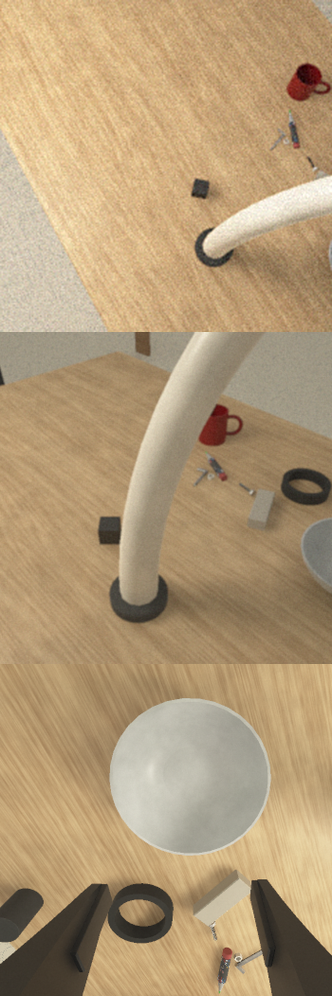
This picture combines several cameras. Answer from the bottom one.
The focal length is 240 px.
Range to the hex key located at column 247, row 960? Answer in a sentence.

The z-distance from the camera to the hex key located at column 247, row 960 is 17.3 inches.

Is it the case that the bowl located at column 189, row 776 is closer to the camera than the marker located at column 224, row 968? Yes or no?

Yes.

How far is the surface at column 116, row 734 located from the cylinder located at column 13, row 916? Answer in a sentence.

In the real scene, the surface at column 116, row 734 and the cylinder located at column 13, row 916 are separated by 10.8 inches, point to point.

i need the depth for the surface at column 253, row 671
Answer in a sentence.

Relative to the camera, the surface at column 253, row 671 sits at a depth of 9.9 inches.

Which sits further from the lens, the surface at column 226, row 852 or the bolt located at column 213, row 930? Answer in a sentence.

Measured from the camera, the farther of the bolt located at column 213, row 930 and the surface at column 226, row 852 is the bolt located at column 213, row 930.

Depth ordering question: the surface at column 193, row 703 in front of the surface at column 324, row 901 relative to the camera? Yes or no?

Yes.

